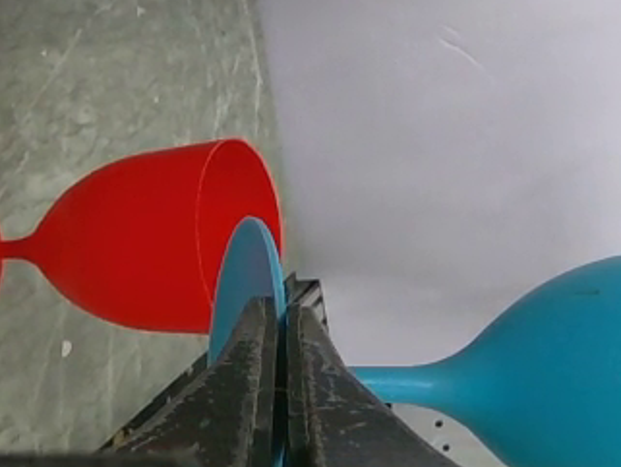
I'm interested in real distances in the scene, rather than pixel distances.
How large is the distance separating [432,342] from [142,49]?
502 millimetres

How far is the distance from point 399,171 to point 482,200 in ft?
0.318

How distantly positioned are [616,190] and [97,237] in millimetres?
640

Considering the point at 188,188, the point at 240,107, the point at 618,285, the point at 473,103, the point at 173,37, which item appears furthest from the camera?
the point at 473,103

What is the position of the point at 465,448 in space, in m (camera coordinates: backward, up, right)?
(-0.582, -0.164, 0.118)

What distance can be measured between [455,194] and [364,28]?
0.208 m

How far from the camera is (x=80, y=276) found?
311mm

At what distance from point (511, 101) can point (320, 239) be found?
26.9cm

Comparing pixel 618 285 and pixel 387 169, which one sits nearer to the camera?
pixel 618 285

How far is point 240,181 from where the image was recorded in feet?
1.140

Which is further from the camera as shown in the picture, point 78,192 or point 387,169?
point 387,169

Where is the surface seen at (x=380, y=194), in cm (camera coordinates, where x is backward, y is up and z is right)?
(-86.7, 4.4, 7.9)

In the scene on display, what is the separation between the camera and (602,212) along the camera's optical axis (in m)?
0.806

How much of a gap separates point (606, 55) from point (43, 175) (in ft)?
1.874

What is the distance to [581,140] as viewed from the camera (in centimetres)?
79.1

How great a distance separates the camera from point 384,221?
0.876 meters

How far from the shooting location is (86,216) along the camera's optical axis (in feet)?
1.006

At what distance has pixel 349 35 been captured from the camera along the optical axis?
2.715ft

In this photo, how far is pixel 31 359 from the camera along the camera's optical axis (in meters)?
0.432

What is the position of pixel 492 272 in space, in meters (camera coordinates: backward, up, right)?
(-0.856, -0.043, 0.204)

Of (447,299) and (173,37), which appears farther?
(447,299)

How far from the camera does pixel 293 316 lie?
138 mm

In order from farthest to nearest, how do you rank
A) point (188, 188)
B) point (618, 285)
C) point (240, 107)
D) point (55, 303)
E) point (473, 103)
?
point (473, 103)
point (240, 107)
point (55, 303)
point (188, 188)
point (618, 285)
